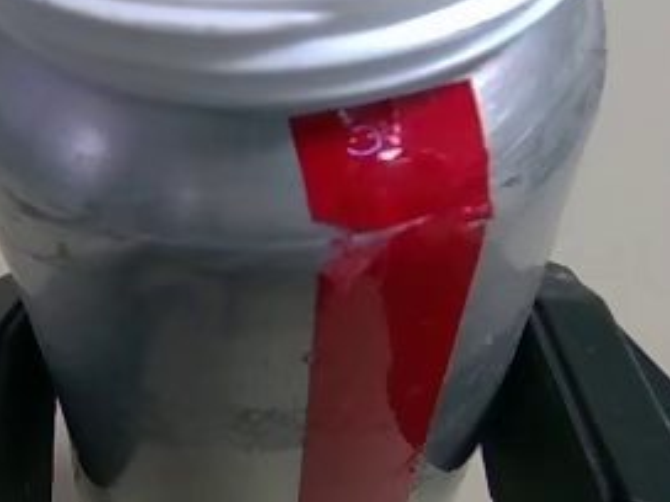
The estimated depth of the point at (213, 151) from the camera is 0.060 metres.
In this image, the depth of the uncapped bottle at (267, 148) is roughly 0.061 metres.
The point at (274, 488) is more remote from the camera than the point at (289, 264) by 0.024 metres.
